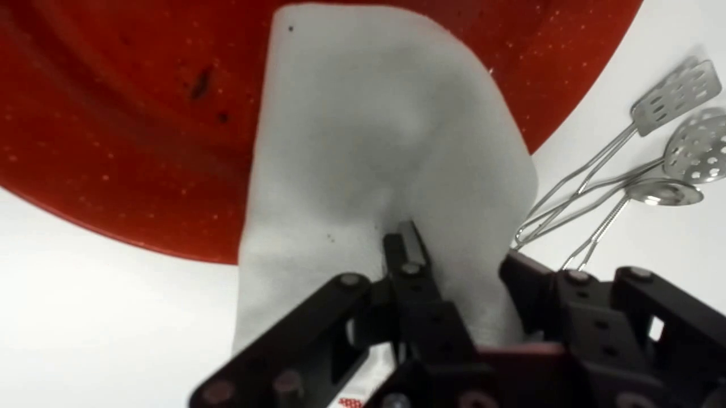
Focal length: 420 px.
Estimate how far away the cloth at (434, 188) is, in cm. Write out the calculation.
Actual span ≈ 10.5 cm
Edges: (251, 176), (535, 196)
Span in the image = sqrt((535 - 251)^2 + (196 - 176)^2) = 285 px
Distance = focal length * actual span / span in the image = 420 * 10.5 / 285 = 15.5 cm
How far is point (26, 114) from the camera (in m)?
0.13
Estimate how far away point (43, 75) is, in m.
0.13
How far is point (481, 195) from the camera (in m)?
0.14
